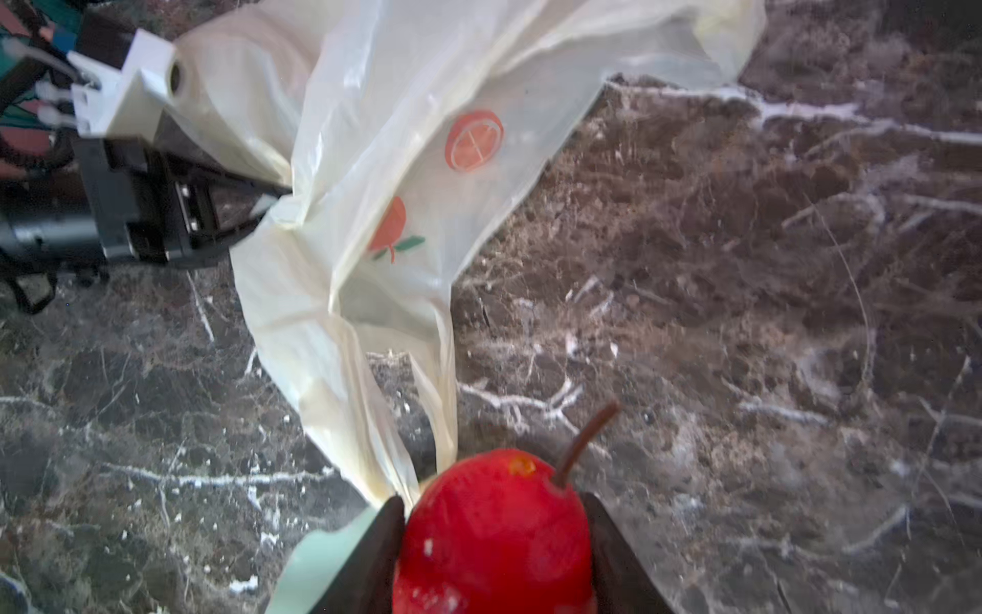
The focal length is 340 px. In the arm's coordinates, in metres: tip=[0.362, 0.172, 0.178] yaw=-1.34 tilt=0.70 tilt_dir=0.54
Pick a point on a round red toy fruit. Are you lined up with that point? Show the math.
Round red toy fruit: at (496, 540)
Going straight down, the gripper lands at: (488, 510)
Error right in the picture ≈ 0.009 m
Error up in the picture ≈ 0.003 m
Picture right, in the arm's axes = (cos(yaw), sin(yaw)) = (cos(-1.34), sin(-1.34)) = (0.229, -0.973)
Picture up, in the arm's axes = (-sin(yaw), cos(yaw)) = (0.973, 0.229)
Move = error right · picture right + error up · picture up = 0.009 · (0.229, -0.973) + 0.003 · (0.973, 0.229) = (0.005, -0.008) m
Target = tip + move = (0.362, 0.172) + (0.005, -0.008) = (0.367, 0.164) m
Length of the move = √(0.005² + (-0.008)²) = 0.009 m
Lined up (within 0.02 m)? 0.009 < 0.02, so yes
